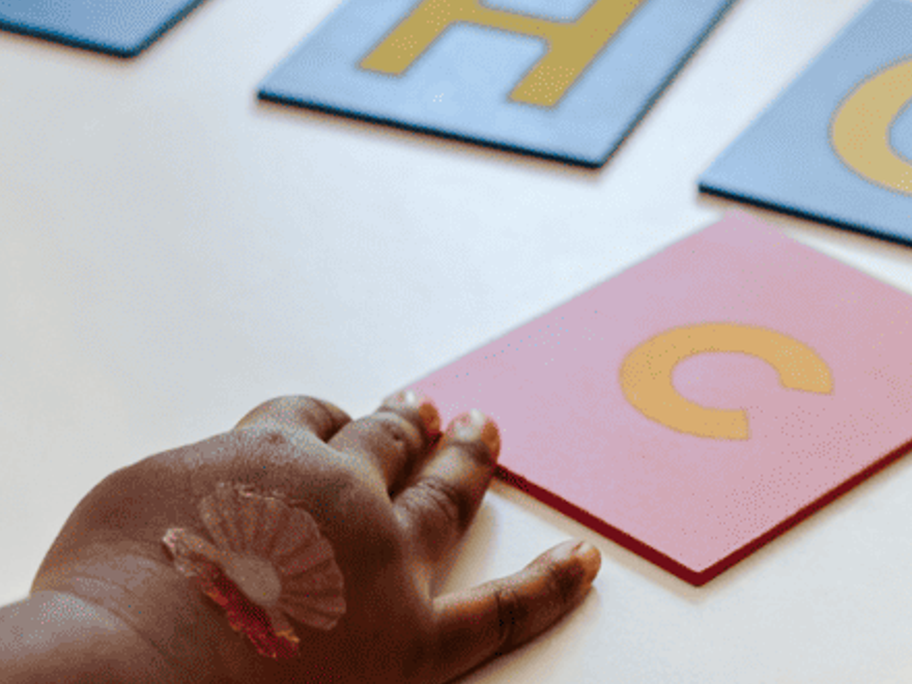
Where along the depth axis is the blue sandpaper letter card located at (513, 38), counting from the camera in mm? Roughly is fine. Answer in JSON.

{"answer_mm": 854}

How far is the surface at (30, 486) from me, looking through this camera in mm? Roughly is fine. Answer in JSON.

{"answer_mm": 675}

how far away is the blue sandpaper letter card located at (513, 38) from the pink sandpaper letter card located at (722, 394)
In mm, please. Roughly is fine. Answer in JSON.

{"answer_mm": 186}

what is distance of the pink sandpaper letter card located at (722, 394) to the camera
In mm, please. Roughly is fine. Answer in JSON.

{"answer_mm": 715}

